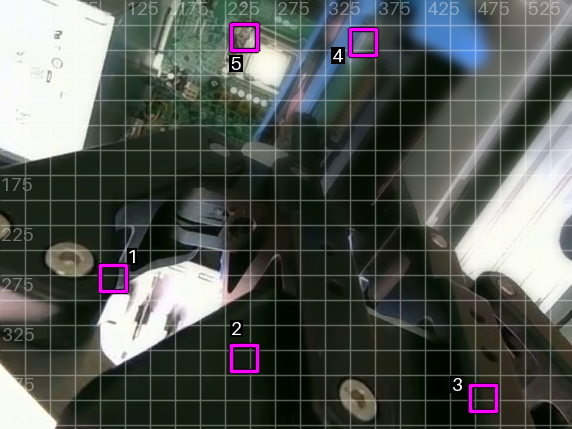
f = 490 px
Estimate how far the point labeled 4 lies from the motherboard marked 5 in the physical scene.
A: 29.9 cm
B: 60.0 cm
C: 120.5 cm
A
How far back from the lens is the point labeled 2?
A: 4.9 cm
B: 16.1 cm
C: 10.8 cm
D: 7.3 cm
D
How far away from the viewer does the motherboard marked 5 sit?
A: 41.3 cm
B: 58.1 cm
A
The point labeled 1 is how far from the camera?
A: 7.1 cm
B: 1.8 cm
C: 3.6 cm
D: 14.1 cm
A
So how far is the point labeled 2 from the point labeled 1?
2.2 cm
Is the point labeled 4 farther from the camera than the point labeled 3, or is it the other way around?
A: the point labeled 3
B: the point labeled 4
B
